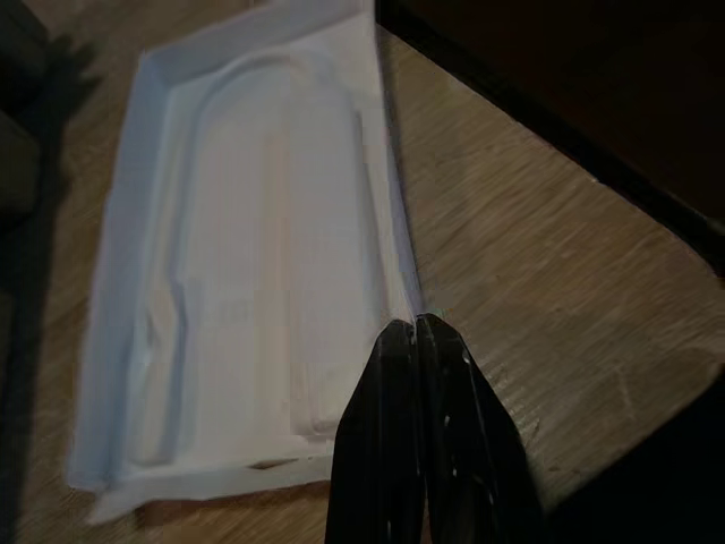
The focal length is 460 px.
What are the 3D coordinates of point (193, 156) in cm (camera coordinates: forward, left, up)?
(17.3, 6.6, 4.2)

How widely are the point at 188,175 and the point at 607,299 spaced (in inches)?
5.67

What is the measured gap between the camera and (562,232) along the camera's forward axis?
0.12 meters

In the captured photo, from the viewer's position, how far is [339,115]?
154 millimetres

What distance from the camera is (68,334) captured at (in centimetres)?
16.4

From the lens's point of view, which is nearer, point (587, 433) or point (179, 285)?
point (587, 433)

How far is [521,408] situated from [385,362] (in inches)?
1.76

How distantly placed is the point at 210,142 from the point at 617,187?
0.458 feet

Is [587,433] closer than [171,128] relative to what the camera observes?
Yes

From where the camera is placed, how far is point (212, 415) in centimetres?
12.3

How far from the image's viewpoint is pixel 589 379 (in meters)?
0.11

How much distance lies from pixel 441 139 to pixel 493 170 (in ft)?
0.07

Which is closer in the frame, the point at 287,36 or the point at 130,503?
the point at 130,503

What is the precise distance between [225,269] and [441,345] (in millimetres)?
83

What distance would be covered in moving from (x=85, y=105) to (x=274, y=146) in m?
0.16

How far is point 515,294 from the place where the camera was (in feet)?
0.40

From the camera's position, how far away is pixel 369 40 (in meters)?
0.17

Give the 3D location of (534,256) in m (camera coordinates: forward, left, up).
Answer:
(0.123, -0.045, 0.003)

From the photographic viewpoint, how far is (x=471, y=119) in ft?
0.49

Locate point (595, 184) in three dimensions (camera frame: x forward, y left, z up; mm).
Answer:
(129, -64, 24)

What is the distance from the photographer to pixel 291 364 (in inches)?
4.68
